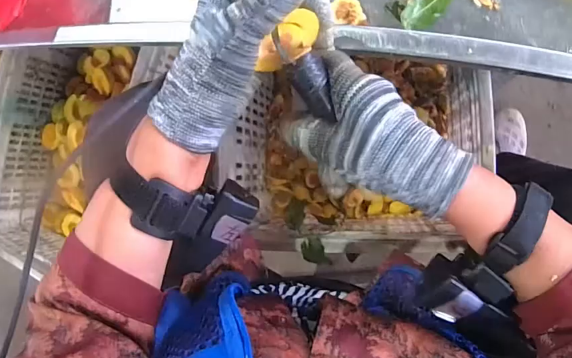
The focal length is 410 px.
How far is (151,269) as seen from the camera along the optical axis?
262 mm

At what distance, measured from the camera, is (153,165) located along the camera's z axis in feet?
0.782

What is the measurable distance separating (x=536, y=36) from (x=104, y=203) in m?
0.394

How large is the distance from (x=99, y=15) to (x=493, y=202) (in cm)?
46.1

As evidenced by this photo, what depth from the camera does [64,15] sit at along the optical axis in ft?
1.472

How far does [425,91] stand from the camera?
0.691m

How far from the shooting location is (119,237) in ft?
0.794

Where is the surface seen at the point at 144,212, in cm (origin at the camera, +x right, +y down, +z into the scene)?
(-8.7, 2.2, 24.3)

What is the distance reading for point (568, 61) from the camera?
10.86 inches

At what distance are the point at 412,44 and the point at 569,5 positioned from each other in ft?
0.630

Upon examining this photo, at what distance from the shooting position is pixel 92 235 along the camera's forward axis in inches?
9.54

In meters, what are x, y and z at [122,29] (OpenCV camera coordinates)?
(-0.175, -0.157, 0.392)

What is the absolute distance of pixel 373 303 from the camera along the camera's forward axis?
353 mm

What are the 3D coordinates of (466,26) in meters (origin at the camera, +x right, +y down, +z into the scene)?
(0.171, -0.142, 0.343)

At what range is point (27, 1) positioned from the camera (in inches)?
18.55
